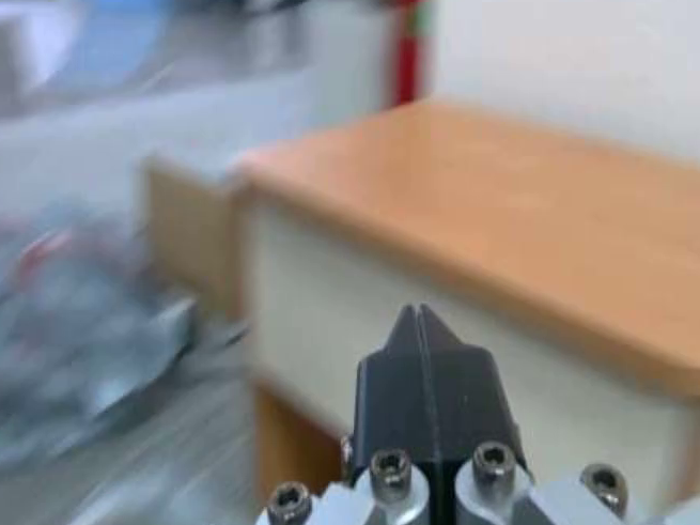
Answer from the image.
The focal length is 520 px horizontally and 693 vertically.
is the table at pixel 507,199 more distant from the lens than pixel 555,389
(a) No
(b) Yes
(b) Yes

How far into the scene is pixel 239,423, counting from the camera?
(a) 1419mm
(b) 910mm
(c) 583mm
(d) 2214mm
(b) 910mm

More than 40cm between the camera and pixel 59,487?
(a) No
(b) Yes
(b) Yes

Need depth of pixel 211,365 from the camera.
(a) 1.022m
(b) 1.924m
(a) 1.022m

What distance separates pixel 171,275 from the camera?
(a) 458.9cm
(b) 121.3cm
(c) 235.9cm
(b) 121.3cm

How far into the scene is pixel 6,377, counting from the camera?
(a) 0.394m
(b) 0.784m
(b) 0.784m

